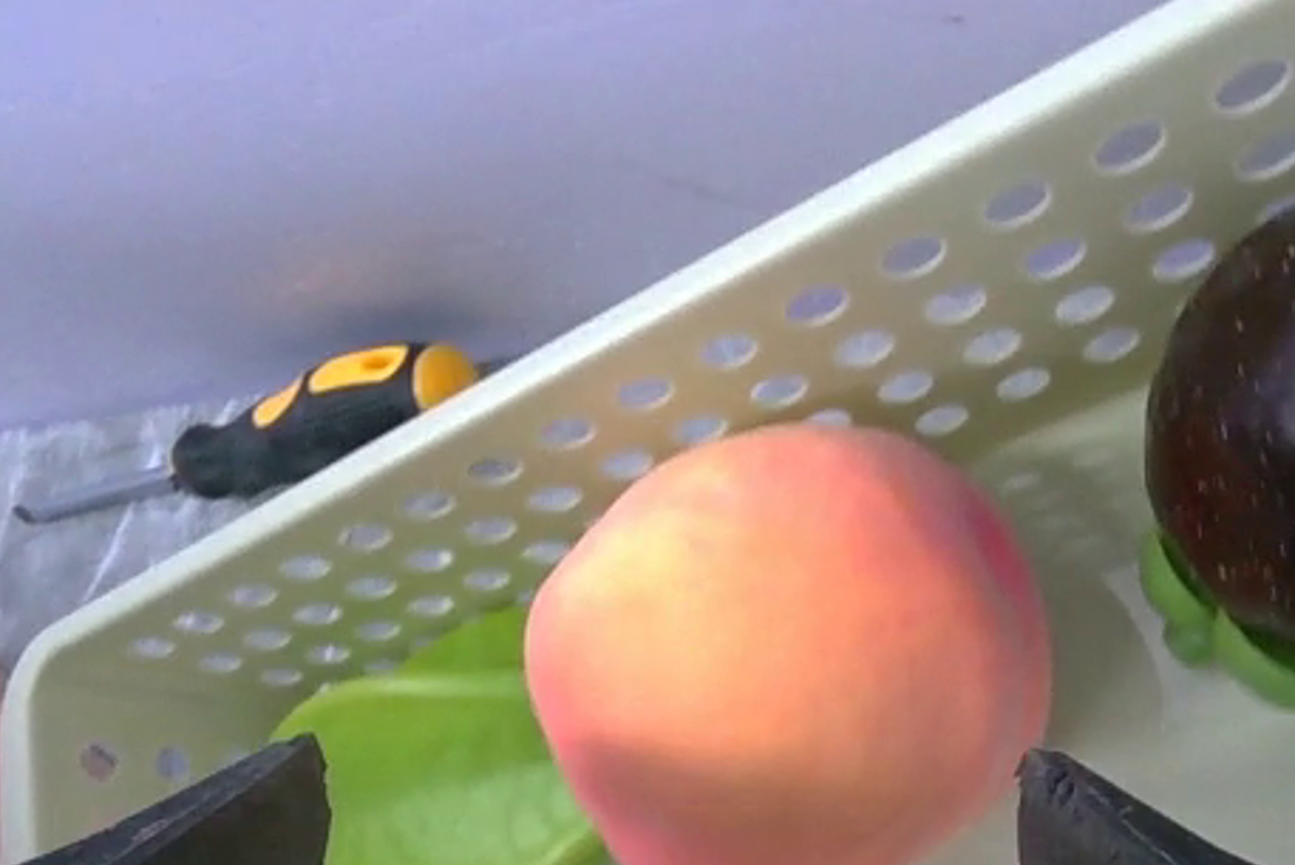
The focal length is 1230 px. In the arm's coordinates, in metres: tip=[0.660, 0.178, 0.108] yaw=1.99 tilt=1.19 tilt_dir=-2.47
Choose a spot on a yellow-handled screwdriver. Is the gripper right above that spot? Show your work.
Yellow-handled screwdriver: pixel (324, 412)
Where the gripper would land: (694, 778)
Error right in the picture: about -0.136 m
Error up in the picture: about 0.099 m
Picture right, in the arm's axes = (cos(yaw), sin(yaw)) = (cos(1.99), sin(1.99)) = (-0.407, 0.913)
Picture up, in the arm's axes = (-sin(yaw), cos(yaw)) = (-0.913, -0.407)
Move = error right * picture right + error up * picture up = -0.136 * (-0.407, 0.913) + 0.099 * (-0.913, -0.407) = (-0.035, -0.164) m
Goal = tip + move = (0.660, 0.178) + (-0.035, -0.164) = (0.625, 0.014) m
Length of the move = sqrt((-0.035)^2 + (-0.164)^2) = 0.168 m
Lined up (within 0.02 m)? 0.168 >= 0.02, so no
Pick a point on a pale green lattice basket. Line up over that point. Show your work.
Pale green lattice basket: pixel (905, 285)
Where the gripper would land: (694, 778)
Error right in the picture: about 0.026 m
Error up in the picture: about 0.066 m
Picture right, in the arm's axes = (cos(yaw), sin(yaw)) = (cos(1.99), sin(1.99)) = (-0.407, 0.913)
Picture up, in the arm's axes = (-sin(yaw), cos(yaw)) = (-0.913, -0.407)
Move = error right * picture right + error up * picture up = 0.026 * (-0.407, 0.913) + 0.066 * (-0.913, -0.407) = (-0.071, -0.003) m
Goal = tip + move = (0.660, 0.178) + (-0.071, -0.003) = (0.589, 0.175) m
Length of the move = sqrt((-0.071)^2 + (-0.003)^2) = 0.071 m
Lined up before the move (within 0.02 m)? 0.071 >= 0.02, so no
